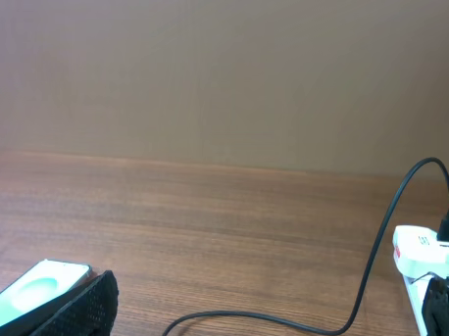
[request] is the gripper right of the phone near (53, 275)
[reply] Yes.
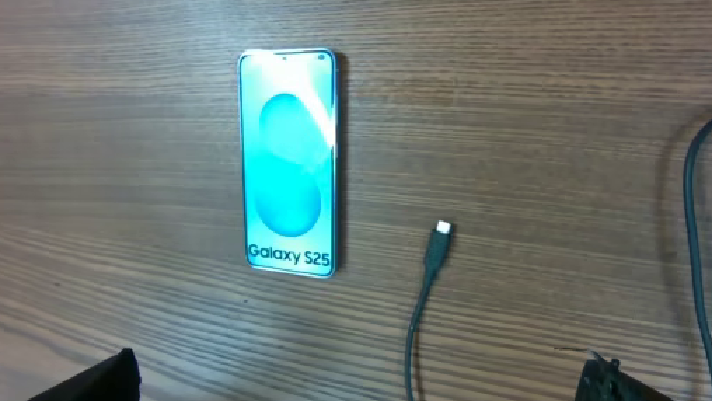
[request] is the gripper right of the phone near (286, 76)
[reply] Yes.
